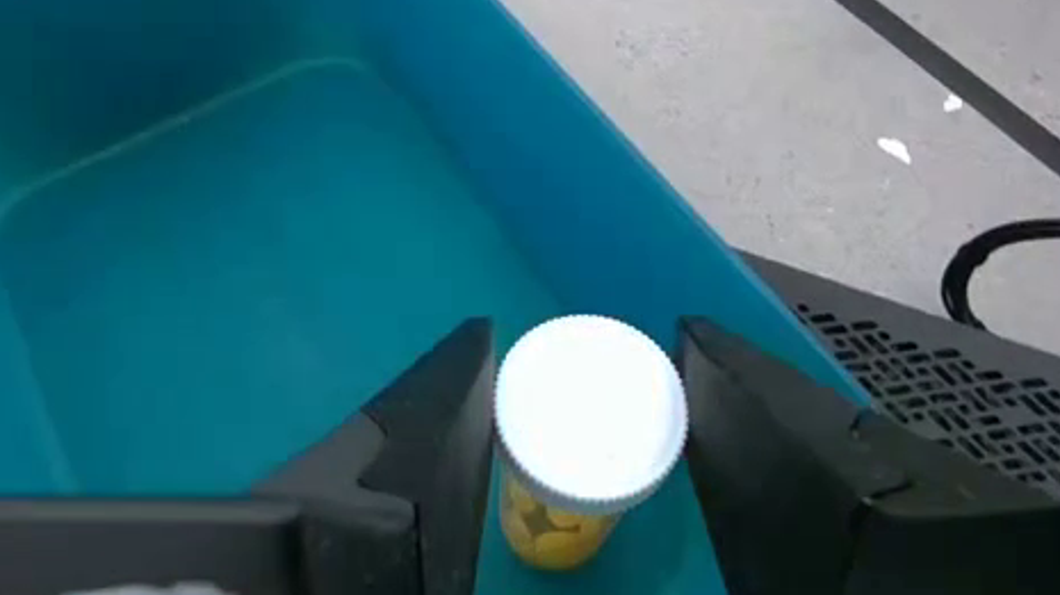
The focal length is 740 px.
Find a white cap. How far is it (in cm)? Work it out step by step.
Location: (589, 388)
Opposite edges: (591, 318), (591, 514)
Size in pixels = 514 - 318 = 196 px
Actual size: about 2.5 cm
Distance from the camera = focal length * actual size / size in pixels = 740 * 2.5 / 196 = 9.4 cm
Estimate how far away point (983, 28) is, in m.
1.413
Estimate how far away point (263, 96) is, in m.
0.205
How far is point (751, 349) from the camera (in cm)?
9.1
